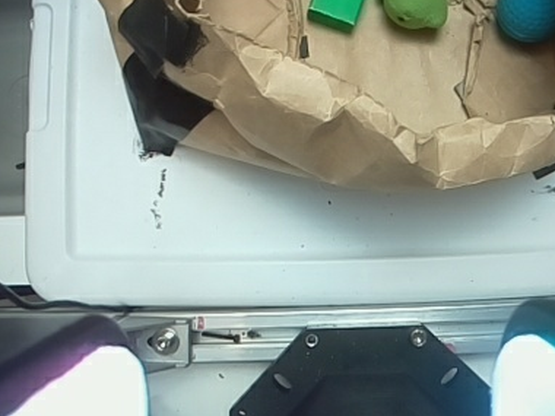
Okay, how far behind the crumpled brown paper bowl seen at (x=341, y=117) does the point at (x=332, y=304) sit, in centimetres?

10.4 cm

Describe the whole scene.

A brown paper container with black patches on its left side sits on a white plastic surface with a raised rim, and green and blue objects are visible inside it. Below the white surface are a metal rail and a black bracket with screws. Dark, rounded gripper parts with bright white areas show in the bottom corners.

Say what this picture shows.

A crumpled brown paper container holding a few colourful objects rests on a white plastic surface, with metal rails and a black bracket below it.

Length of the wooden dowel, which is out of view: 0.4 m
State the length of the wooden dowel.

The wooden dowel is 0.4 m long.

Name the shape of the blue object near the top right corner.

Round, like a ball

